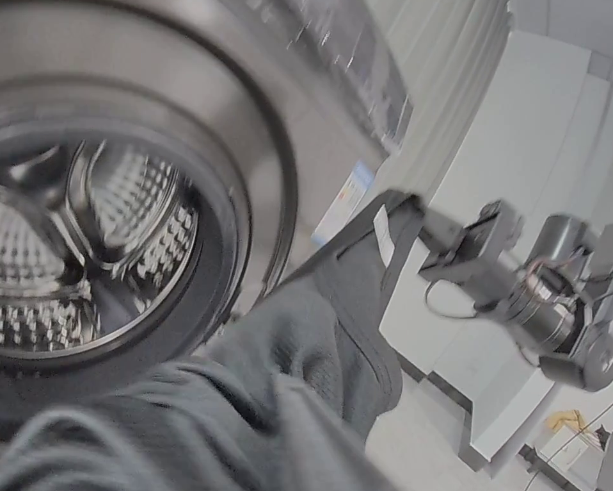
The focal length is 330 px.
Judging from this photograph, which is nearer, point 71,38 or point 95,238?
point 71,38

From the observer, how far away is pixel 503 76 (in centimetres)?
240.2

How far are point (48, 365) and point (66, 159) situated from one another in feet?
0.959

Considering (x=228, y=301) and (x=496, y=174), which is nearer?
(x=228, y=301)

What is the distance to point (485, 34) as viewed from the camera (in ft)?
6.457

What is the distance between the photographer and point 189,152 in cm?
22.9

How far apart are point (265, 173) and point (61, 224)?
0.380 metres

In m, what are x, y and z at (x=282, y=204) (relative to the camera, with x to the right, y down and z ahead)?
(-0.025, -0.042, 0.345)

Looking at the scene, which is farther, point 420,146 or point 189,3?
point 420,146

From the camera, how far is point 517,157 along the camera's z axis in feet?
7.591

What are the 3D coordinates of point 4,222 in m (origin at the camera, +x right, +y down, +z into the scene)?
(-0.448, -0.024, 0.367)

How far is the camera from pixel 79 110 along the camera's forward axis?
155 mm

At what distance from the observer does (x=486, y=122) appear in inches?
95.96

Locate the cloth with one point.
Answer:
(195, 470)

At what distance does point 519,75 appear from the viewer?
2349mm

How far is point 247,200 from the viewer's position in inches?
12.34

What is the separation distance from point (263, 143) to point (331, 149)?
3.52 inches

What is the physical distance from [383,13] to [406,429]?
1.834 meters
